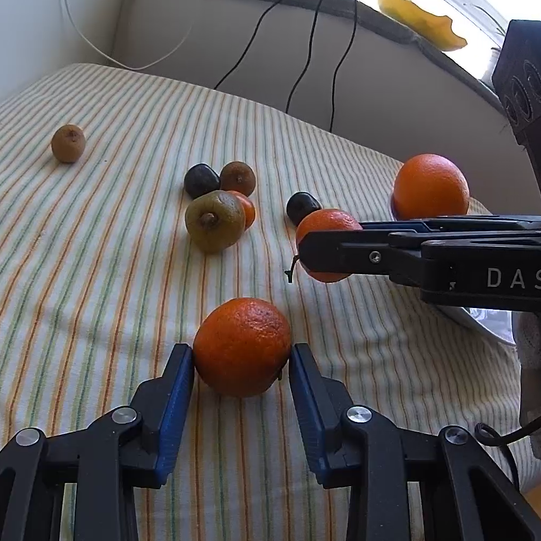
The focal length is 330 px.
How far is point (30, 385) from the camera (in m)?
0.10
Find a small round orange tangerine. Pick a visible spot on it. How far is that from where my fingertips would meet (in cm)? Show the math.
Where the fingertips would meet: pixel (241, 351), depth ~ 13.1 cm
Small round orange tangerine: pixel (243, 346), depth ~ 10.9 cm
Ahead = object depth - fingertip depth = 10.9 - 13.1 = -2.2 cm
Right of the fingertips ~ 0.1 cm
Down from the fingertips ~ -0.8 cm
Straight-line distance = sqrt(ahead**2 + right**2 + down**2) = sqrt((-2.2)**2 + 0.1**2 + (-0.8)**2) = 2.3 cm
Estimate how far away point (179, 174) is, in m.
0.22
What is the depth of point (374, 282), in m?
0.21
